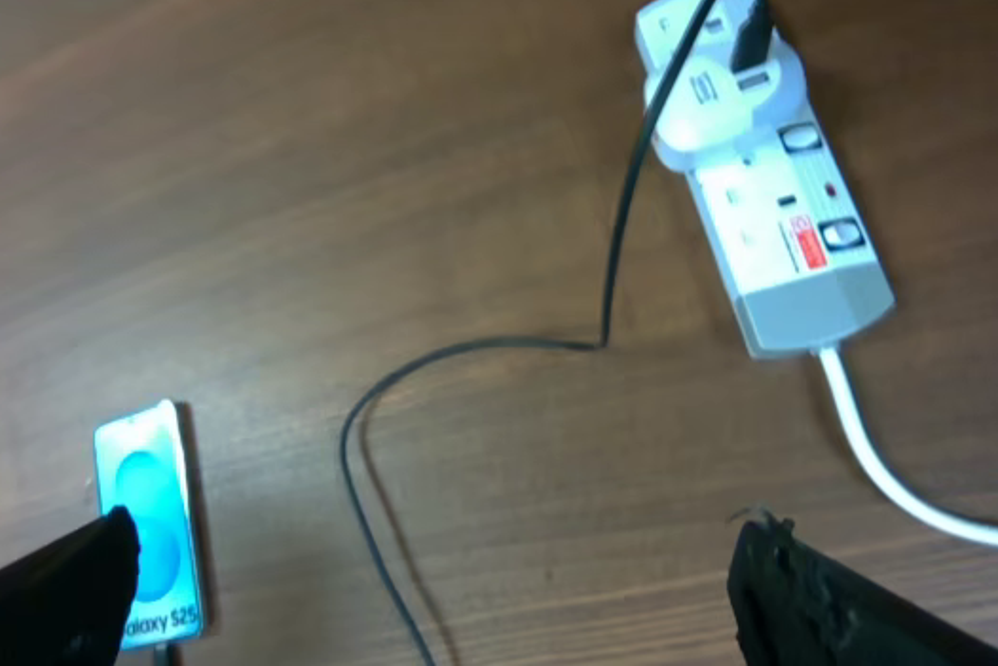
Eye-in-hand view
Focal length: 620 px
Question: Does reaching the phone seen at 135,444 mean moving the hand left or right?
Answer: Left

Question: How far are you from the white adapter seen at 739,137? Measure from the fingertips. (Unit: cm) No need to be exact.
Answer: 28 centimetres

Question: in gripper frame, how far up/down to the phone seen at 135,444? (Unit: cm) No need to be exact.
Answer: 17 centimetres down

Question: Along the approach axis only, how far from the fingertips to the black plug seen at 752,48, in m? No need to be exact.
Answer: 0.24 metres

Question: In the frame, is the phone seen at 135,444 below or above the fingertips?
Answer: Above

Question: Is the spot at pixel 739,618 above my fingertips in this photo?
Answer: No

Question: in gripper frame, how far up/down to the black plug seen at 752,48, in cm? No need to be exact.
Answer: 7 centimetres up

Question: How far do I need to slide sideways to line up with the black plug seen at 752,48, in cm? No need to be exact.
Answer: 14 centimetres right

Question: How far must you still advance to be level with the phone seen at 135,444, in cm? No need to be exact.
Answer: 26 centimetres

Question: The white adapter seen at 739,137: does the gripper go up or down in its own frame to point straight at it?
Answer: Up

